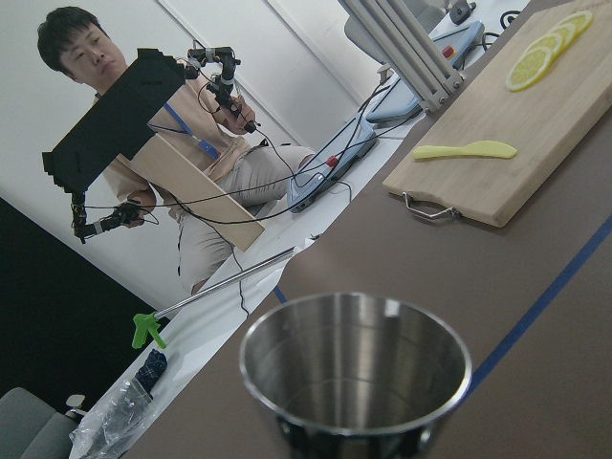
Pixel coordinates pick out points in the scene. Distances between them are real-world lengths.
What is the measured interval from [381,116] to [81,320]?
1.967 m

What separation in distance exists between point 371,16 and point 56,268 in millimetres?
2185

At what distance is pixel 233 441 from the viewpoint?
0.494 meters

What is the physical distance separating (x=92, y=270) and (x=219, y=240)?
116.4cm

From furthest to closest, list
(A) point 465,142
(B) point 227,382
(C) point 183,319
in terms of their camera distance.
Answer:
(C) point 183,319 > (B) point 227,382 > (A) point 465,142

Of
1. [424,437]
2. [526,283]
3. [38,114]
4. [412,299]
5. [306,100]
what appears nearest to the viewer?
[424,437]

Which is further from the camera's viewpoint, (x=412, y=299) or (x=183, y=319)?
(x=183, y=319)

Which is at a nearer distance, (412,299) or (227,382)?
(412,299)

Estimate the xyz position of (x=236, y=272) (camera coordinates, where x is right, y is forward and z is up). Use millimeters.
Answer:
(-191, 1219, -110)

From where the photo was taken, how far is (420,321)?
0.232 meters

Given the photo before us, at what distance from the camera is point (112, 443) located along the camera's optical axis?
2.938 ft

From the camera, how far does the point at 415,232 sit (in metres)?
0.506

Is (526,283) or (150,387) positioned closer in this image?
(526,283)

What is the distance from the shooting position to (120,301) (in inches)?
93.73

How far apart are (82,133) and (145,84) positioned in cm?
20.0

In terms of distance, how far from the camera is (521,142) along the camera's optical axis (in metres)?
0.443

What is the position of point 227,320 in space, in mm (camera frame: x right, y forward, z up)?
(-185, 1036, -207)

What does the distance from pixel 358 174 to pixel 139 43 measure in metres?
1.802

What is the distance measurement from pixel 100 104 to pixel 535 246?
107.7cm

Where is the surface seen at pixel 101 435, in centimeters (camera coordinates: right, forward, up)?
(-42.5, 92.1, -42.3)

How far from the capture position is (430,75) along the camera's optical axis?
0.659 meters

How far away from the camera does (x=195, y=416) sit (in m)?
0.600

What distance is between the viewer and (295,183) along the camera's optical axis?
1254 millimetres
